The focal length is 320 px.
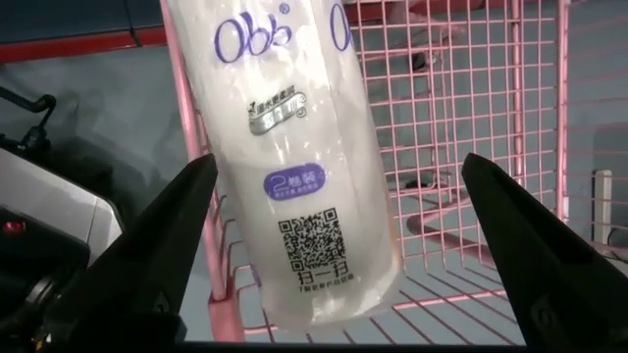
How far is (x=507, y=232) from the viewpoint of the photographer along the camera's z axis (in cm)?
9.7

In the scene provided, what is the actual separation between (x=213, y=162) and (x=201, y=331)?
0.952 metres

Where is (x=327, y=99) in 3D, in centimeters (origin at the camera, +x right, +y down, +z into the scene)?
(0.6, -3.2, 13.2)

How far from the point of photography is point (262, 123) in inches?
5.12

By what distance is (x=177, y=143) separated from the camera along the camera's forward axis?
2.885 ft

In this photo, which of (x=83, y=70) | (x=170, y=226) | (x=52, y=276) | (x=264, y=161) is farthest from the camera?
(x=83, y=70)

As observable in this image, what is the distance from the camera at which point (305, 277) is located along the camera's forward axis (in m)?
0.142

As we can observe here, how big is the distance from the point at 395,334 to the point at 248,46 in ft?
3.613

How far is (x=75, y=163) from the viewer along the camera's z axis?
2.786 feet

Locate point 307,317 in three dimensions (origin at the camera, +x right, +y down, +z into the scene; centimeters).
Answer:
(-0.2, 6.4, 14.5)

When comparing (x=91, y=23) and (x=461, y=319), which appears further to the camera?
(x=461, y=319)

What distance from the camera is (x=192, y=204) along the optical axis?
10.8 centimetres

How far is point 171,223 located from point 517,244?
10.0cm

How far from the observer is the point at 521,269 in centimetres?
8.9

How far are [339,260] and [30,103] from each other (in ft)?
2.961

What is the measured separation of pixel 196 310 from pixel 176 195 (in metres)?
0.935

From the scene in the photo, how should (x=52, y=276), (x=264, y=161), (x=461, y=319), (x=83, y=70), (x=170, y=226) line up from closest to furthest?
(x=170, y=226) → (x=264, y=161) → (x=52, y=276) → (x=83, y=70) → (x=461, y=319)

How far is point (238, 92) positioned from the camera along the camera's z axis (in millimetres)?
129

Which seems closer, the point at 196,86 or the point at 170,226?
the point at 170,226

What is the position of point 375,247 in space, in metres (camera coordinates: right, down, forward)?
(0.029, 0.033, 0.149)

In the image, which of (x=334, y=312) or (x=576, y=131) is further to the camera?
(x=576, y=131)

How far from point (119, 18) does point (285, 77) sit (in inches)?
30.09

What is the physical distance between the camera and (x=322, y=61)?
0.425 feet
